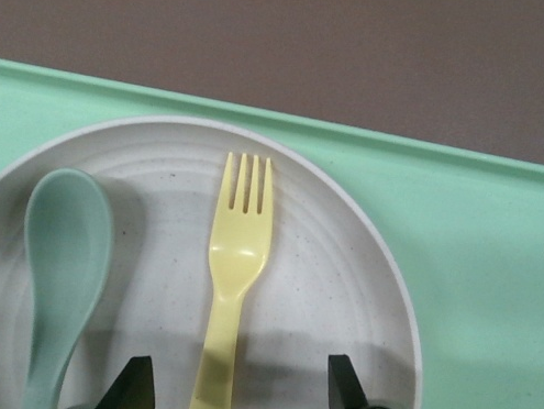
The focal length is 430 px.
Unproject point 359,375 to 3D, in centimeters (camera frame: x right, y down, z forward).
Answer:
(3.8, 7.3, 18.0)

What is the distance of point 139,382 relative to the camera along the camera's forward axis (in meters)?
0.138

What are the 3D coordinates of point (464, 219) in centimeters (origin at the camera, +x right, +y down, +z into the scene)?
(8.4, 0.7, 18.6)

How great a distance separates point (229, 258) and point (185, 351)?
0.047m

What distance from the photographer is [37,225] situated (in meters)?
0.171

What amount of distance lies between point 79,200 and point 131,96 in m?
0.050

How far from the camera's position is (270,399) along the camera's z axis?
0.181 m

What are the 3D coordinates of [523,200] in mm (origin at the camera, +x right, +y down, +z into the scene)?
(110, -2, 186)

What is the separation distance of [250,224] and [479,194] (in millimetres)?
102

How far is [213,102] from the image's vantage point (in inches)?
7.22

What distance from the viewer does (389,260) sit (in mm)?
170

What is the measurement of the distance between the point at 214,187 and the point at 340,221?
0.056m

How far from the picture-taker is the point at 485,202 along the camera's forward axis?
0.186 meters

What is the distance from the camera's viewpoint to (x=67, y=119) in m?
0.187

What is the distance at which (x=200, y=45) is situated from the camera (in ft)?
0.630

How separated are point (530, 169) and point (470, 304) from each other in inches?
2.46

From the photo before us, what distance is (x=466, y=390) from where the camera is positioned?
7.16 inches

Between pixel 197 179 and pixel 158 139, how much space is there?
0.92 inches
